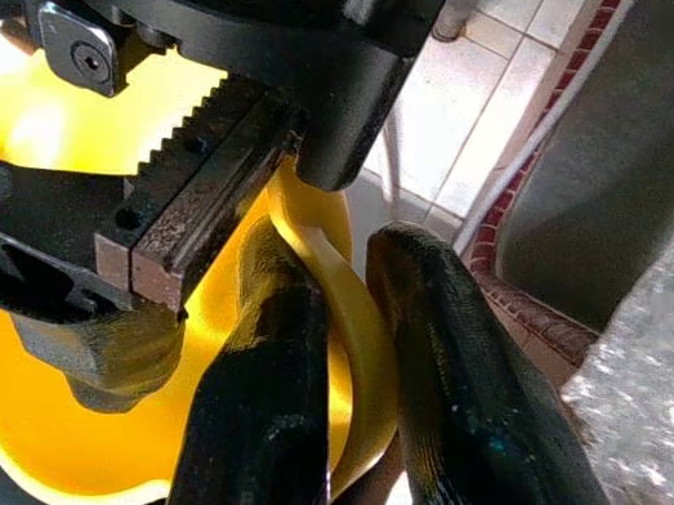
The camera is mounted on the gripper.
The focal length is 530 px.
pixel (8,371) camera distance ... 142 mm
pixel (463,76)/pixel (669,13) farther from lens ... pixel (463,76)
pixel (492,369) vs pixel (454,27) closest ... pixel (492,369)
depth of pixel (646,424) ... 123 mm
